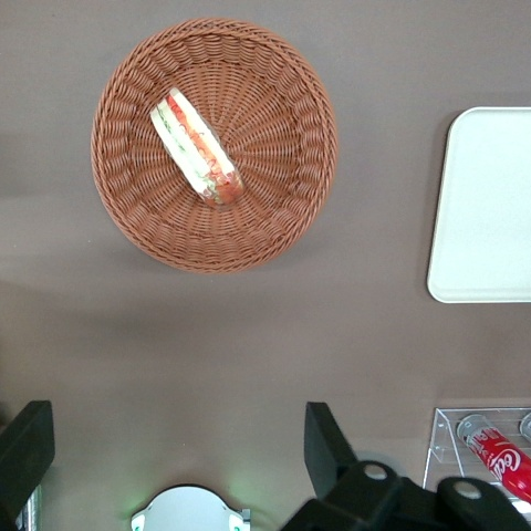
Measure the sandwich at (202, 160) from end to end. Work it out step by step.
Physical span: about 14.2 cm
Endpoints: (162, 100), (230, 200)
Span in pixels = sqrt((230 - 162)^2 + (200 - 100)^2) = 121 px
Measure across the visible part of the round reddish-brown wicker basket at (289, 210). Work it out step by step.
Physical span: about 29.1 cm
Endpoints: (91, 146), (336, 146)
Span in pixels = 336 - 91 = 245 px
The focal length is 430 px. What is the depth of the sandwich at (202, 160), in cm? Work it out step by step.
Distance from the camera = focal length * physical span / span in pixels = 430 * 14.2 / 121 = 50.5 cm
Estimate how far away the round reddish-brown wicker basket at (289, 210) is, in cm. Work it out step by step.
Distance from the camera = focal length * physical span / span in pixels = 430 * 29.1 / 245 = 51.1 cm
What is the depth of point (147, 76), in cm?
50.9
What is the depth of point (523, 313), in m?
0.63
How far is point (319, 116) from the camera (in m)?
0.50
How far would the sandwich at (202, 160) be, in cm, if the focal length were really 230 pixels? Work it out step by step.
Distance from the camera = focal length * physical span / span in pixels = 230 * 14.2 / 121 = 27.0 cm
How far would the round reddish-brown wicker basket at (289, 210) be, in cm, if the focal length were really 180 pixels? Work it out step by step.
Distance from the camera = focal length * physical span / span in pixels = 180 * 29.1 / 245 = 21.4 cm
